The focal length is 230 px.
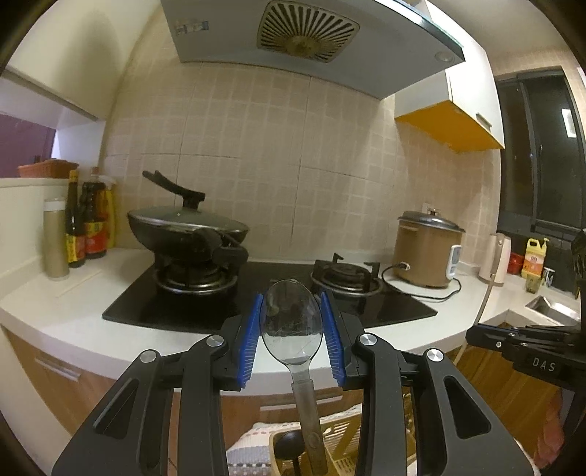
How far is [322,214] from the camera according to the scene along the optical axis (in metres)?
0.87

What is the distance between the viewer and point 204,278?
0.49 meters

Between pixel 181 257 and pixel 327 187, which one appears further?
pixel 327 187

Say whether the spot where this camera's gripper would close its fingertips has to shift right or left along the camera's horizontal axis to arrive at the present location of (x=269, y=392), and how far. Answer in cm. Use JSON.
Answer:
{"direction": "left", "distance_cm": 3.3}

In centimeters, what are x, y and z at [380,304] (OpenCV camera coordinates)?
(21.4, 15.1, 50.9)

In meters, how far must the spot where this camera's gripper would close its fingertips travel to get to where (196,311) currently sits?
0.32

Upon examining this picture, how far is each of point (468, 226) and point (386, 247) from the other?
1.812ft

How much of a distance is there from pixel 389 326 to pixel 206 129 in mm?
829

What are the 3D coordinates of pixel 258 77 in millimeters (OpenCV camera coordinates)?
(-133, -641, 699)

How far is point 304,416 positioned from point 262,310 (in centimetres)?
7.1

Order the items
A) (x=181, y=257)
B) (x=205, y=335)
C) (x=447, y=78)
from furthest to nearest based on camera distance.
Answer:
1. (x=447, y=78)
2. (x=181, y=257)
3. (x=205, y=335)

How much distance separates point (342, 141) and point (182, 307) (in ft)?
2.66

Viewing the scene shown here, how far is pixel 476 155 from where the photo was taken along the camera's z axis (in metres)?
0.88

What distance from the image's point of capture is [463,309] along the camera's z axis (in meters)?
0.49

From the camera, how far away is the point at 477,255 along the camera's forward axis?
91.2 cm

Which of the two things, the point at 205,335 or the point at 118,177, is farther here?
the point at 118,177

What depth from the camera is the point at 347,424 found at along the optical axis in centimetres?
16.6

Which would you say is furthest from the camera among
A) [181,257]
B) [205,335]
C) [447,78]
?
[447,78]

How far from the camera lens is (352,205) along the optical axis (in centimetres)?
89.7

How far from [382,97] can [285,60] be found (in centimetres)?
46.1

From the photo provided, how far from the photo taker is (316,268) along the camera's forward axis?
0.61 m

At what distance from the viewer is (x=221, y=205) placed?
2.533ft

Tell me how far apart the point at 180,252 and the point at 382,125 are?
946 millimetres

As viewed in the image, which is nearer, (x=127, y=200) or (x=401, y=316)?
(x=401, y=316)

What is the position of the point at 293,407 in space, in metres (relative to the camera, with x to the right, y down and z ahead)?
(0.001, 0.266, 0.293)

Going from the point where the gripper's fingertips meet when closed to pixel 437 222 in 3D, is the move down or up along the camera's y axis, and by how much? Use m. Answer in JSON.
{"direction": "up", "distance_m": 0.100}

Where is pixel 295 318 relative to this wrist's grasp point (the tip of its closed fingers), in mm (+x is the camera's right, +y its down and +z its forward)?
(1, 8, -8)
